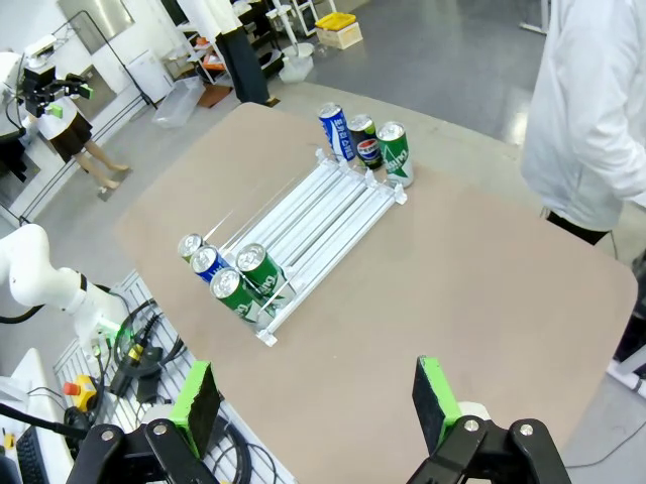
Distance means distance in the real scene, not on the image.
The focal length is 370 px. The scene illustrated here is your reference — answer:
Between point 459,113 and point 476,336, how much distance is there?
1.948m

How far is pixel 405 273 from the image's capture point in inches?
23.94

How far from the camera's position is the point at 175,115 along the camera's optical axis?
2964 millimetres

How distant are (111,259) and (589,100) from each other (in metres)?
2.886

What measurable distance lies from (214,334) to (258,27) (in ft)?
10.424

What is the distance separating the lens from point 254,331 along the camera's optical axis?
2.007 feet

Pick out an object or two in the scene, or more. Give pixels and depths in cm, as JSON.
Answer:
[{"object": "rack", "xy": [304, 236], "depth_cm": 71.4}]

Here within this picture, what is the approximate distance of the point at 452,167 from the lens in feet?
6.130

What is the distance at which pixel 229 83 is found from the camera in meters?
3.202

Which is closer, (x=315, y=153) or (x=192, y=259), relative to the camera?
(x=192, y=259)

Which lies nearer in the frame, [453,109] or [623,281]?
[623,281]

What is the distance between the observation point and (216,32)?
2043mm

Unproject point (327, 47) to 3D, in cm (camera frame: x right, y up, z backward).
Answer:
(3.6, 190.5, -311.5)

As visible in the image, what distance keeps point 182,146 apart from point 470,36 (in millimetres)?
2669

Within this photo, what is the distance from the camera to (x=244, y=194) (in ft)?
2.797

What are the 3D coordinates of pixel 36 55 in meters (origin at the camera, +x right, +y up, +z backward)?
(-0.590, 0.397, -0.505)

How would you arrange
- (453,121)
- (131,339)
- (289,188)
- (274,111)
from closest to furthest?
(289,188), (131,339), (274,111), (453,121)

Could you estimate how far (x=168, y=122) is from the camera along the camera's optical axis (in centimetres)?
300.1
